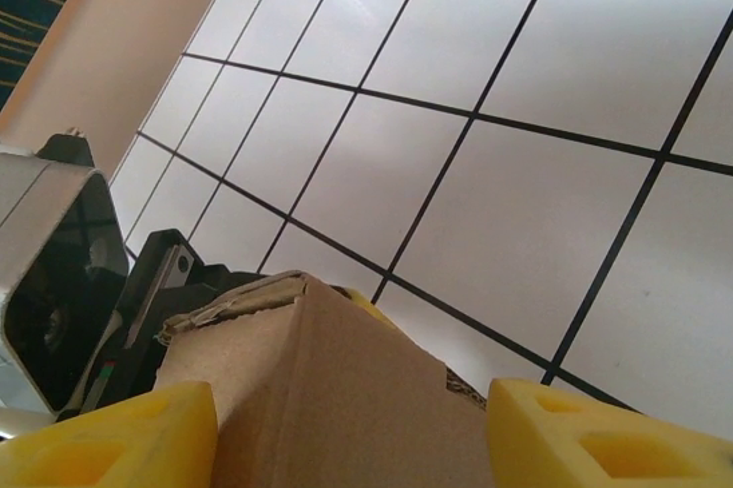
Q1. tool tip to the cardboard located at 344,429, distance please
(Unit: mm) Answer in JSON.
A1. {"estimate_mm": 7}

